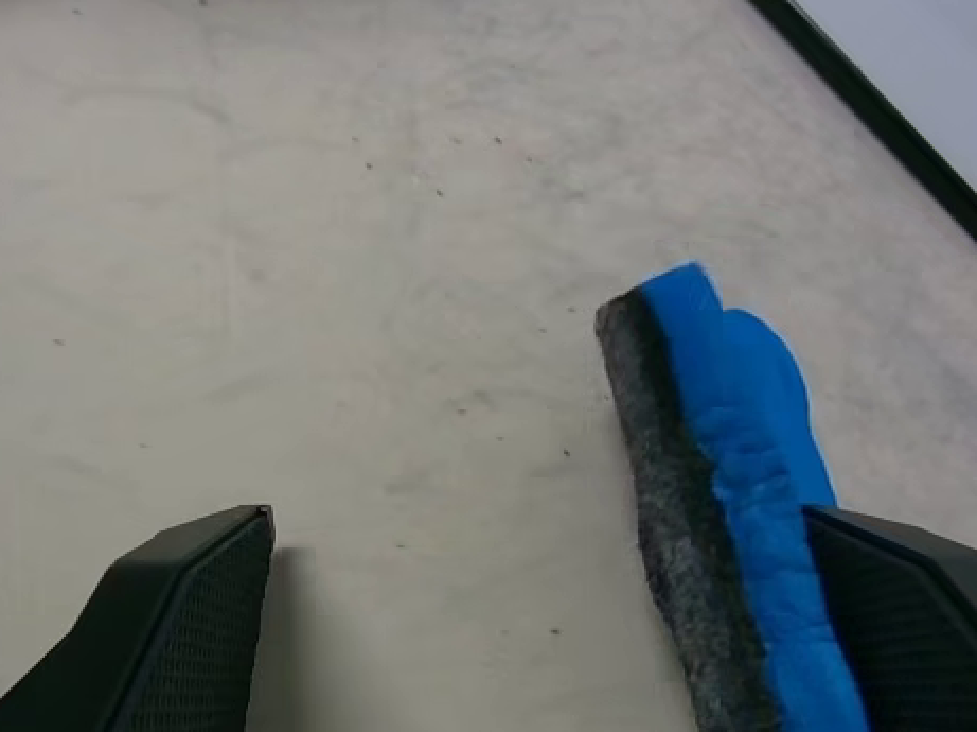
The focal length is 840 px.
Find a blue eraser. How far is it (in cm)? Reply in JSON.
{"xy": [759, 607], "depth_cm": 9.2}
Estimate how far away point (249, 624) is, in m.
0.094
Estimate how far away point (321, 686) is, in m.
0.104
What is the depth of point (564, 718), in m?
0.106
